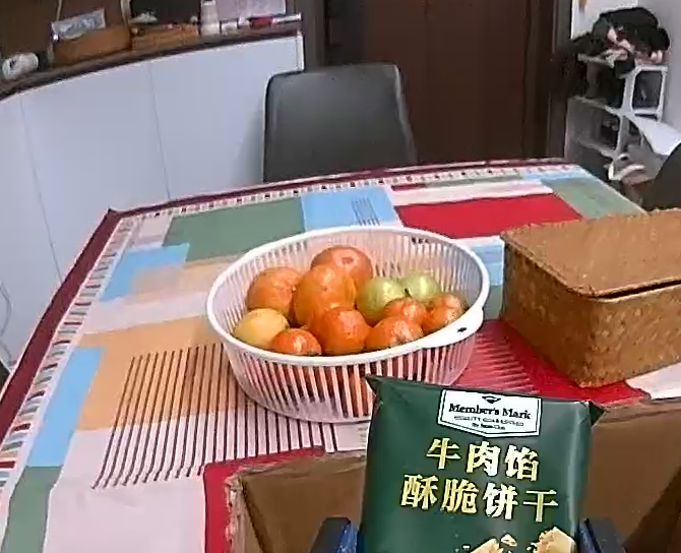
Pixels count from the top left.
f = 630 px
* **closer to camera (pixel (31,12) vs pixel (76,455)):** pixel (76,455)
* **closer to camera (pixel (19,45) vs pixel (446,432)):** pixel (446,432)
* **closer to camera (pixel (225,3) vs pixel (156,216)):** pixel (156,216)
* **estimated depth of pixel (644,281):** 0.489 m
